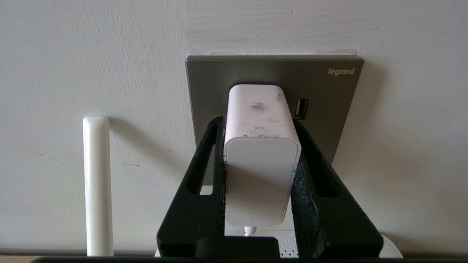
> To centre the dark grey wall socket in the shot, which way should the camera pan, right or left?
Right.
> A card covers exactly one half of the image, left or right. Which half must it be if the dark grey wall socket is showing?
Left.
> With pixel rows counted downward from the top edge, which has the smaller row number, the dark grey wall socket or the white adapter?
The dark grey wall socket.
